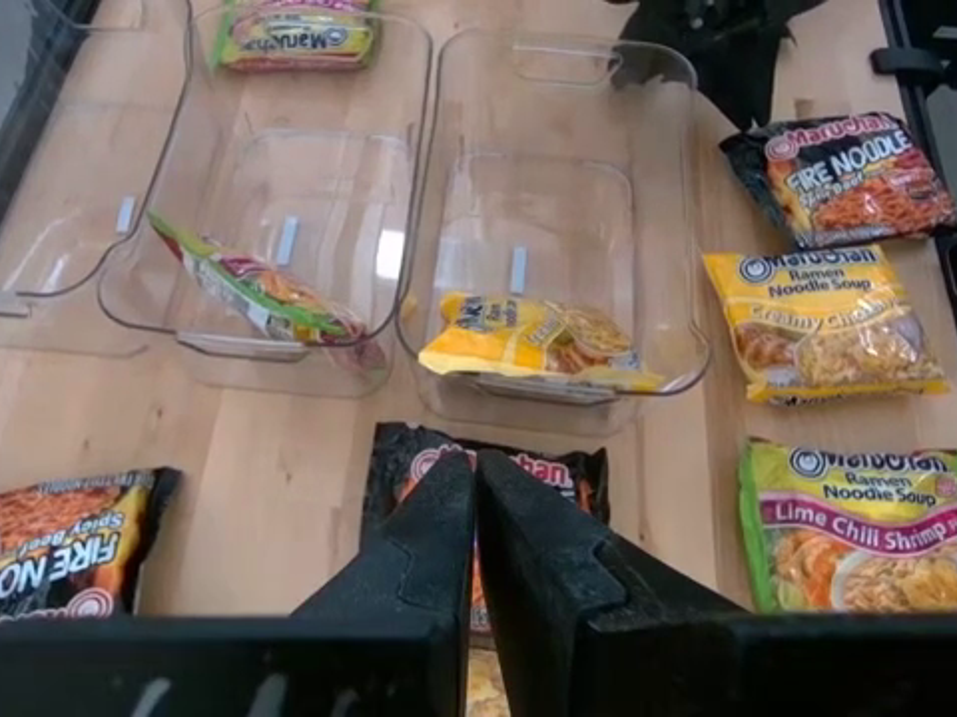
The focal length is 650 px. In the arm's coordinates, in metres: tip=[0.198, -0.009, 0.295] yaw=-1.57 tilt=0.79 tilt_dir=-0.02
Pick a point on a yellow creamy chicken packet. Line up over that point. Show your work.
Yellow creamy chicken packet: pixel (822, 319)
Going straight down, the gripper lands at: (434, 612)
Gap right in the image ≈ 0.258 m
Gap up in the image ≈ 0.178 m
Image right, in the arm's axes = (cos(yaw), sin(yaw)) = (cos(-1.57), sin(-1.57)) = (0.001, -1.000)
Image up, in the arm's axes = (-sin(yaw), cos(yaw)) = (1.000, 0.001)
Move = gap right * image right + gap up * image up = 0.258 * (0.001, -1.000) + 0.178 * (1.000, 0.001) = (0.178, -0.258) m
Goal = tip + move = (0.198, -0.009) + (0.178, -0.258) = (0.376, -0.267) m
Length of the move = sqrt(0.178^2 + (-0.258)^2) = 0.313 m
Already lined up (within 0.02 m)? 0.313 >= 0.02, so no
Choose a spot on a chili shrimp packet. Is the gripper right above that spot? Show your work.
Chili shrimp packet: pixel (858, 524)
Going straight down, the gripper lands at: (434, 612)
Gap right in the image ≈ 0.245 m
Gap up in the image ≈ 0.043 m
Image right, in the arm's axes = (cos(yaw), sin(yaw)) = (cos(-1.57), sin(-1.57)) = (0.001, -1.000)
Image up, in the arm's axes = (-sin(yaw), cos(yaw)) = (1.000, 0.001)
Move = gap right * image right + gap up * image up = 0.245 * (0.001, -1.000) + 0.043 * (1.000, 0.001) = (0.043, -0.245) m
Goal = tip + move = (0.198, -0.009) + (0.043, -0.245) = (0.241, -0.254) m
Length of the move = sqrt(0.043^2 + (-0.245)^2) = 0.249 m
Lined up (within 0.02 m)? 0.249 >= 0.02, so no
